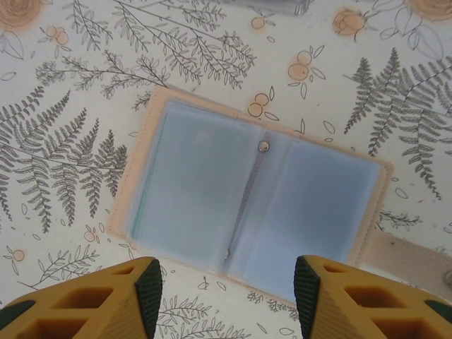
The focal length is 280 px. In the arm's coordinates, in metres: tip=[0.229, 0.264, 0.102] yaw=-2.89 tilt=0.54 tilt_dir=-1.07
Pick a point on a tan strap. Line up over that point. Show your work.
Tan strap: at (421, 266)
Where the gripper would land: (246, 231)
Offset right in the picture: about 0.105 m
Offset up in the picture: about -0.021 m
Picture right, in the arm's axes = (cos(yaw), sin(yaw)) = (cos(-2.89), sin(-2.89)) = (-0.969, -0.249)
Picture up, in the arm's axes = (-sin(yaw), cos(yaw)) = (0.249, -0.969)
Move = offset right * picture right + offset up * picture up = 0.105 * (-0.969, -0.249) + (-0.021) * (0.249, -0.969) = (-0.107, -0.006) m
Target = tip + move = (0.229, 0.264) + (-0.107, -0.006) = (0.122, 0.258) m
Distance to move = sqrt((-0.107)^2 + (-0.006)^2) = 0.107 m
Lined up already (within 0.02 m)? 0.107 >= 0.02, so no
